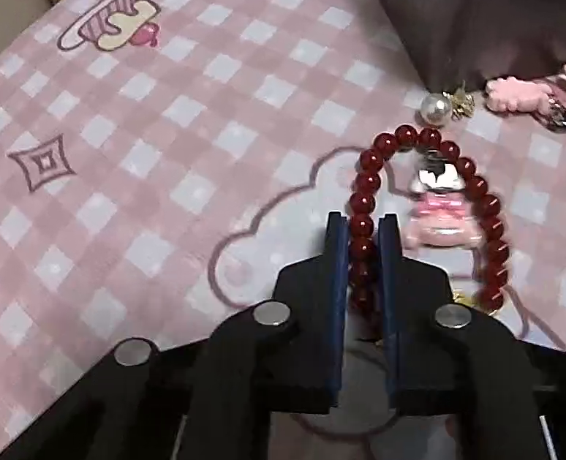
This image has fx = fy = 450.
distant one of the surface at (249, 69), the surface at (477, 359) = The surface at (249, 69).
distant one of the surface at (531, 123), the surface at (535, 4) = The surface at (531, 123).
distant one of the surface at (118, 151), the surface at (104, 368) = The surface at (118, 151).
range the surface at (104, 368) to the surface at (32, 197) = 0.101 meters.
